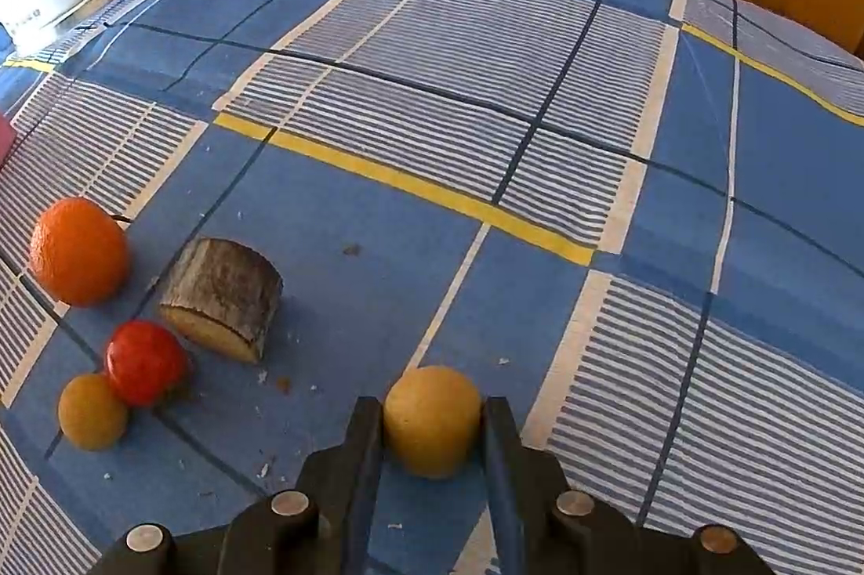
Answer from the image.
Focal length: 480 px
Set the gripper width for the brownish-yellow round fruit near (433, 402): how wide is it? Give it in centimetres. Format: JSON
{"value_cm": 2.3}

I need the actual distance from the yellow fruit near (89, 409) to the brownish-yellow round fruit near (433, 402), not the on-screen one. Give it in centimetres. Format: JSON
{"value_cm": 10.4}

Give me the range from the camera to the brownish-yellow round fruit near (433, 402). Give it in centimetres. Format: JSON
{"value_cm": 10.9}

